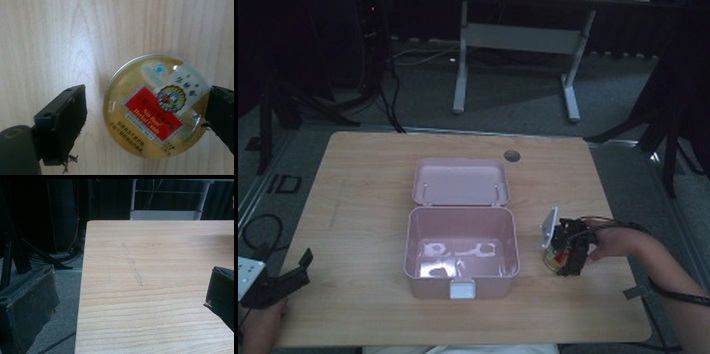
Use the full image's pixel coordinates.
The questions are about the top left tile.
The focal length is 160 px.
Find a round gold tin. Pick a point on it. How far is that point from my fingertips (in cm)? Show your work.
Where the fingertips would meet: at (143, 96), depth ≈ 11.2 cm
Round gold tin: at (156, 106), depth ≈ 10.2 cm
Forward = object depth − fingertip depth = 10.2 − 11.2 = -1.0 cm
Right of the fingertips ≈ 0.8 cm
Down from the fingertips ≈ 0.6 cm
Total distance = √(forward² + right² + down²) = √((-1.0)² + 0.8² + 0.6²) = 1.4 cm
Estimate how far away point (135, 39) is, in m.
0.11
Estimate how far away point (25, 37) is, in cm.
11.3
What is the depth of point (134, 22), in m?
0.11
